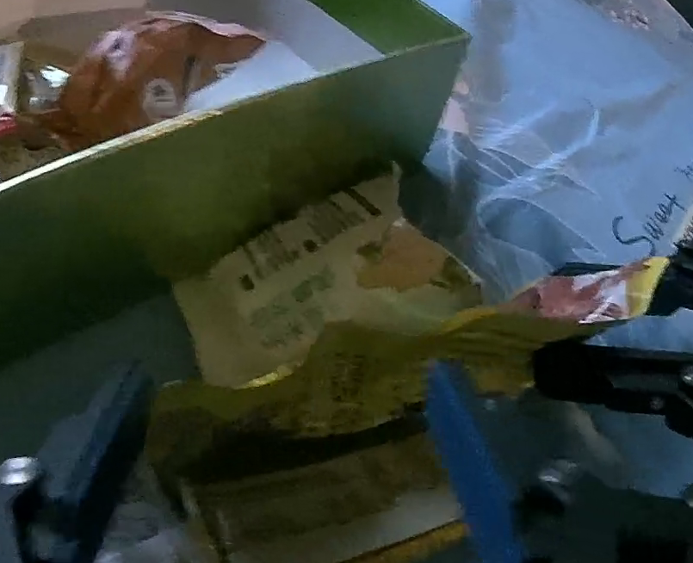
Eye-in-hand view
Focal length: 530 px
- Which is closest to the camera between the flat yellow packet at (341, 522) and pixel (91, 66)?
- The flat yellow packet at (341, 522)
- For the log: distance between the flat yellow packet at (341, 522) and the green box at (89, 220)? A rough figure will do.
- About 10 centimeters
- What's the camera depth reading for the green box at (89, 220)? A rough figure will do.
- About 13 centimeters
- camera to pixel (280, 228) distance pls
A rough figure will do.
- About 19 centimeters
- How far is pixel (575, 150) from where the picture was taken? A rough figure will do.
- About 29 centimeters
